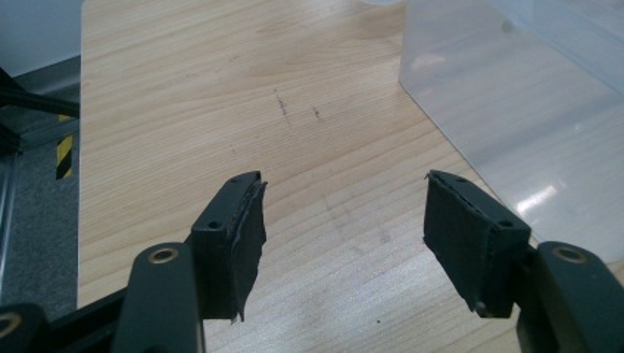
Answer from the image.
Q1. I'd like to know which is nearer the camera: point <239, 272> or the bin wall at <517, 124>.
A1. point <239, 272>

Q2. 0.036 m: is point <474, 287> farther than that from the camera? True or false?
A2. true

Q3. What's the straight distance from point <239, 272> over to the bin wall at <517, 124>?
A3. 0.141 m

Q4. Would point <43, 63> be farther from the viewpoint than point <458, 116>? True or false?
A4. true

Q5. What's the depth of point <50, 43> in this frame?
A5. 1.147 m

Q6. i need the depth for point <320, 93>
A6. 0.235 m

